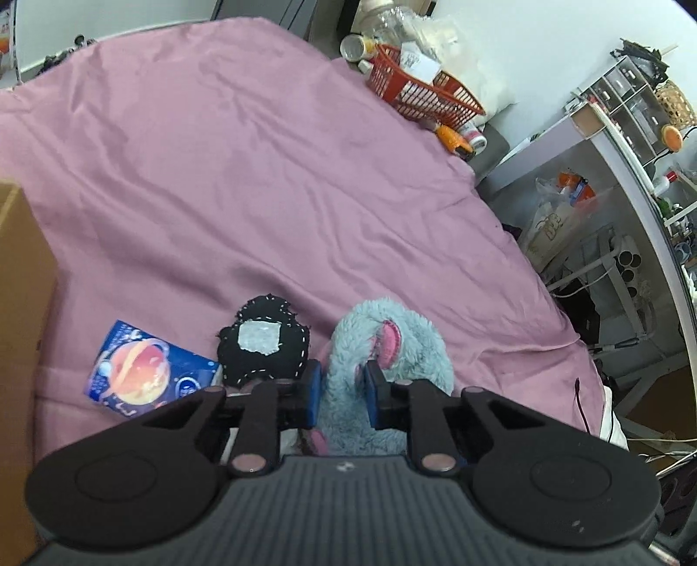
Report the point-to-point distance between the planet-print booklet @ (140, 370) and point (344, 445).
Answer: About 0.113 meters apart.
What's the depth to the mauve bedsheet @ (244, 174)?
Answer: 0.259 meters, roughly.
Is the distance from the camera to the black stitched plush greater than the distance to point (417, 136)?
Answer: no
